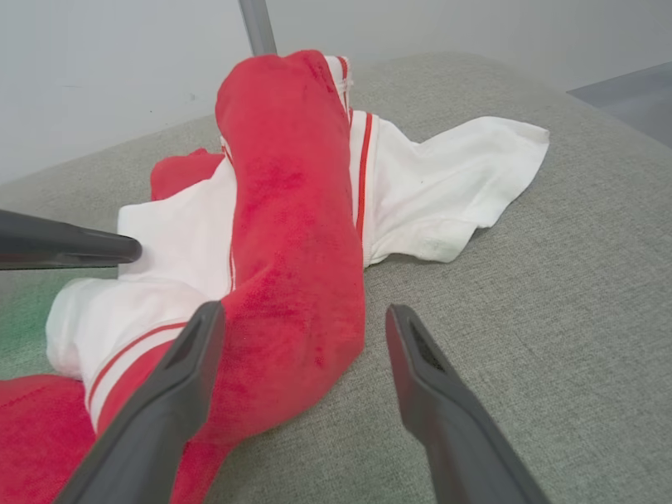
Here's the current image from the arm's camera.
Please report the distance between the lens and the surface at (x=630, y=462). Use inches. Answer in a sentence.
Measured from the camera, the surface at (x=630, y=462) is 5.6 inches away.
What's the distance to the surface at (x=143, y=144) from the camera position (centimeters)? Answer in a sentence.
Relative to the camera, the surface at (x=143, y=144) sits at a depth of 37.3 centimeters.
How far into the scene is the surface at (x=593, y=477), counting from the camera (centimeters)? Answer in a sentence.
From the viewpoint of this photo, the surface at (x=593, y=477) is 14.1 centimeters away.
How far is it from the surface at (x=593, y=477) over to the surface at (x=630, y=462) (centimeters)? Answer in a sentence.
From the surface at (x=593, y=477) to the surface at (x=630, y=462) it is 1.5 centimeters.
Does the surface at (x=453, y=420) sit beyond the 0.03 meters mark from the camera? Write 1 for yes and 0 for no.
1
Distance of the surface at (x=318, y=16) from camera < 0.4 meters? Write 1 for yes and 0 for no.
0
